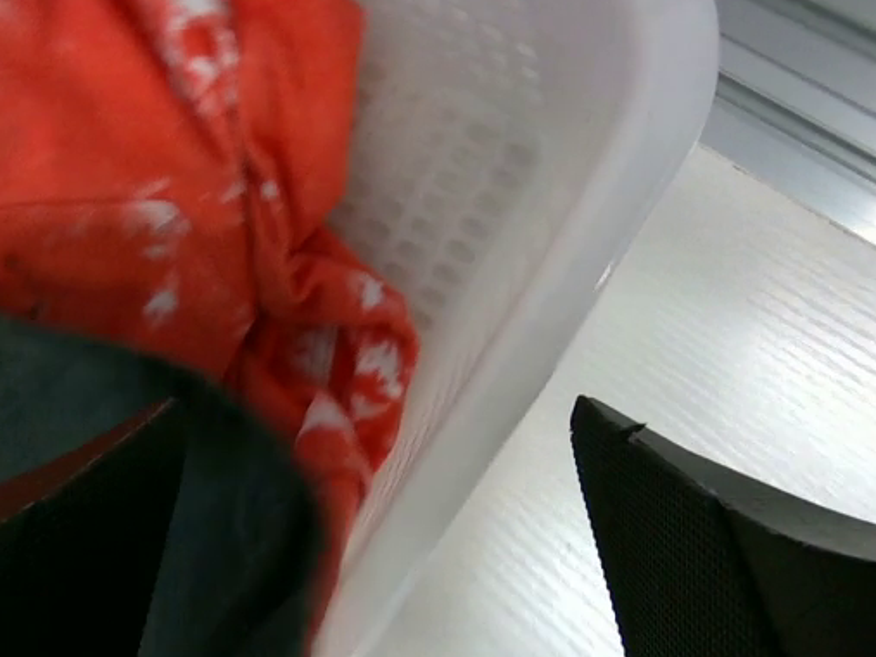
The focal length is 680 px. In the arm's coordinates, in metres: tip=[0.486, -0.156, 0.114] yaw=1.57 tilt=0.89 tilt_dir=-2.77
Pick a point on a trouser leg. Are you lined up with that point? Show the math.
Trouser leg: pixel (44, 426)
Where the gripper would land if lowered straight down: (498, 362)
Gap right in the picture ≈ -0.103 m
Gap up in the picture ≈ -0.011 m
Picture right, in the arm's axes = (cos(yaw), sin(yaw)) = (cos(1.57), sin(1.57)) = (0.001, 1.000)
Picture up, in the arm's axes = (-sin(yaw), cos(yaw)) = (-1.000, 0.001)
Move = gap right · picture right + gap up · picture up = -0.103 · (0.001, 1.000) + (-0.011) · (-1.000, 0.001) = (0.011, -0.103) m
Goal = tip + move = (0.486, -0.156) + (0.011, -0.103) = (0.497, -0.259) m
Length of the move = √(0.011² + (-0.103)²) = 0.104 m
Lined up (within 0.02 m)? 0.104 ≥ 0.02, so no
